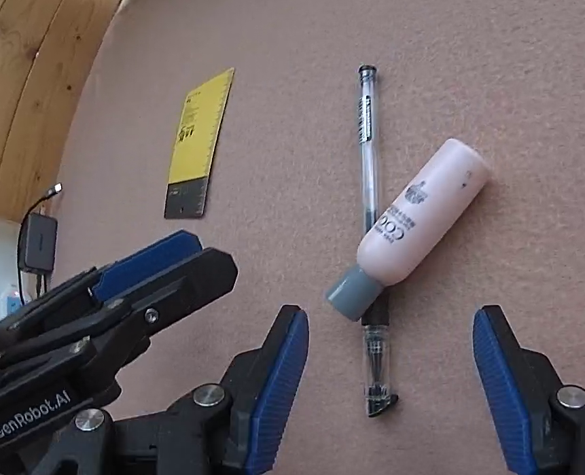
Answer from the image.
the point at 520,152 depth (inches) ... 5
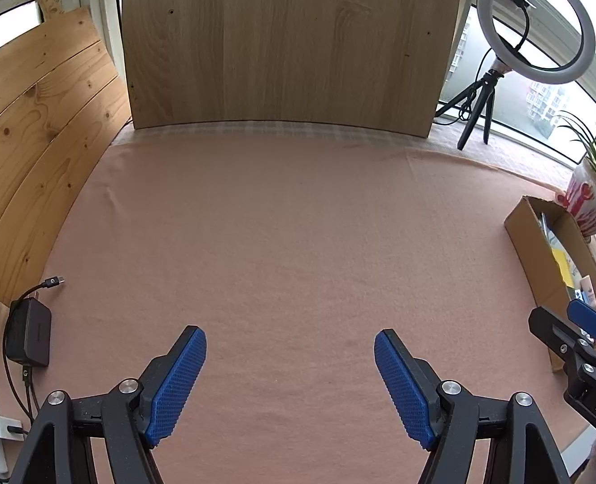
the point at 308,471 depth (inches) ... 6
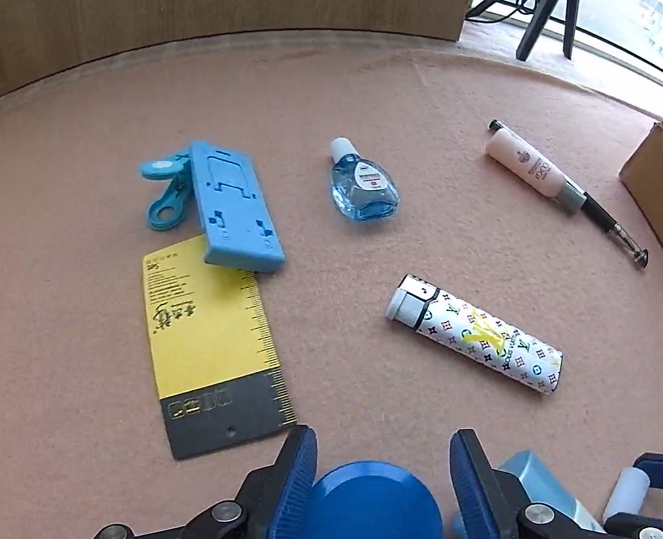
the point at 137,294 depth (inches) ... 6
